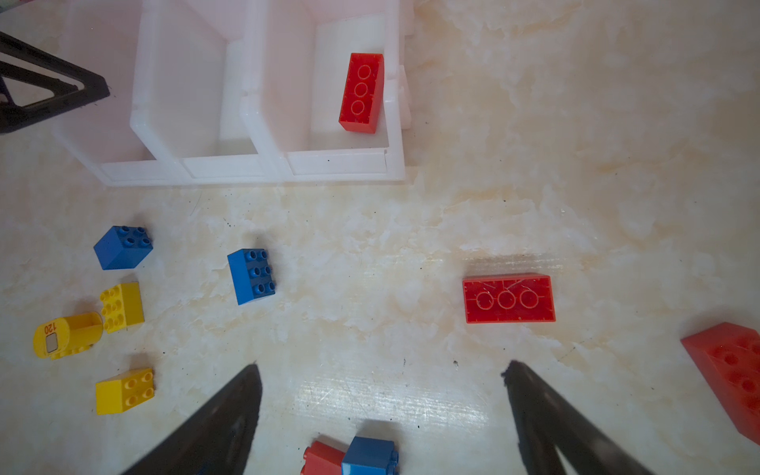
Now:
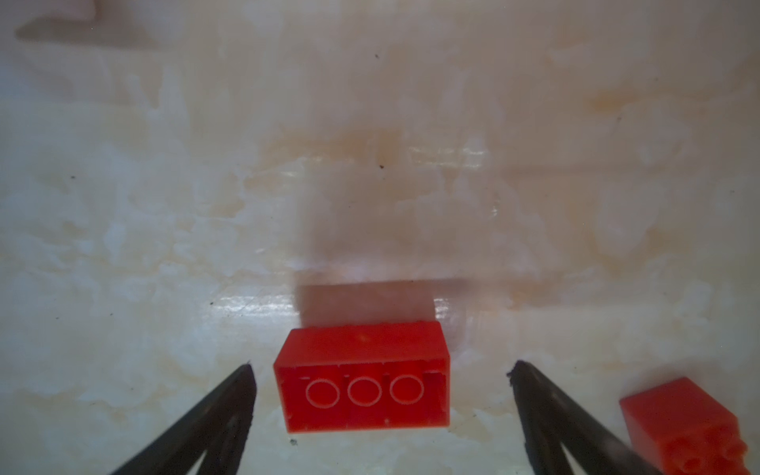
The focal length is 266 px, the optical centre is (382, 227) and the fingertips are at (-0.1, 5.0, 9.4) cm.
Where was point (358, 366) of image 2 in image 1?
[503, 283]
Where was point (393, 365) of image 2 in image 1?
[521, 282]
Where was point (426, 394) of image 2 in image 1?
[540, 302]
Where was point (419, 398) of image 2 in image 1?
[536, 305]
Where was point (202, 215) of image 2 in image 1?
[423, 225]
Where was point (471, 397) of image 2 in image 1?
[569, 333]
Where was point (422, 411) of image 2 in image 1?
[539, 312]
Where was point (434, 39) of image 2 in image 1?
[523, 152]
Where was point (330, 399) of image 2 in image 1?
[489, 304]
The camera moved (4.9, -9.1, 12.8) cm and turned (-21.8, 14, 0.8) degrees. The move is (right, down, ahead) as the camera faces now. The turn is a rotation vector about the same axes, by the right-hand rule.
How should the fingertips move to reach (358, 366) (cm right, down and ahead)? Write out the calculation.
Same point in image 1: (503, 283)
Lens distortion: small
With the camera's turn undone = (503, 283) rotated by (21.8, -14, -0.8) degrees = (430, 179)
Disparity in y = 179 − 366 = -187 px
Pixels from centre = 179 − 227 = -48 px
Depth = (focal length × move down − pixels from centre × move ahead) ÷ disparity = (266 × (-9.1) − (-48) × 12.8) ÷ (-187) = (-2420.6 − (-614.4)) ÷ (-187) = -1806.2 ÷ (-187) = 9.7 cm
Right of the camera ≈ -0.9 cm
Down from the camera ≈ 4.8 cm
Offset = (right, down, depth) − fingertips = (-0.9, 4.8, 9.7) − (-0.1, 5.0, 9.4) = (-0.8, -0.2, 0.3) cm
Would the fingertips close on that exact spot? yes
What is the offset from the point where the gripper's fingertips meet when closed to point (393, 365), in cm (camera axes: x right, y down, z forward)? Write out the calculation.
Same point in image 1: (521, 282)
Lens distortion: small
With the camera's turn undone = (521, 282) rotated by (21.8, -14, -0.8) degrees = (445, 177)
Disparity in y = 177 − 365 = -188 px
Pixels from centre = 177 − 227 = -50 px
Depth = (focal length × move down − pixels from centre × move ahead) ÷ disparity = (266 × (-9.1) − (-50) × 12.8) ÷ (-188) = (-2420.6 − (-640)) ÷ (-188) = -1780.6 ÷ (-188) = 9.5 cm
Right of the camera ≈ 0.4 cm
Down from the camera ≈ 4.6 cm
Offset = (right, down, depth) − fingertips = (0.4, 4.6, 9.5) − (-0.1, 5.0, 9.4) = (0.5, -0.4, 0.1) cm
Would the fingertips close on that exact spot? yes
